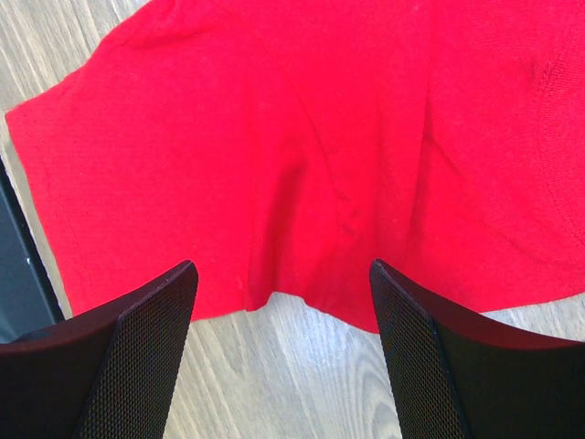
The range from the camera to point (197, 327) is 22.2 cm.
The distance between the lens and point (529, 64) is 16.0 cm.
In terms of distance to the camera, between point (27, 78) and point (479, 371) the larger belongs to point (27, 78).
The camera is separated from point (441, 205) by 17.8 cm.
In camera coordinates, point (413, 366) has a depth of 9.5 cm.
